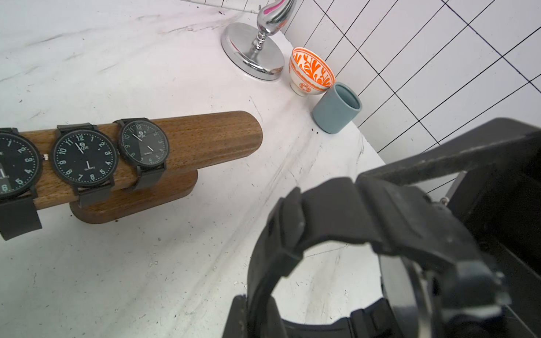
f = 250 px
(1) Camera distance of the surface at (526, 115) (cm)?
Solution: 50.1 cm
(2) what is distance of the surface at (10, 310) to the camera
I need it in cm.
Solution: 16.3 cm
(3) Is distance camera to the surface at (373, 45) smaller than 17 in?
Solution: No
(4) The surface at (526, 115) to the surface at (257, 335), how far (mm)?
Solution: 654 mm
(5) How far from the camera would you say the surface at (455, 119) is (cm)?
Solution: 57.2 cm
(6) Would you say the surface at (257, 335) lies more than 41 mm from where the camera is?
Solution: Yes
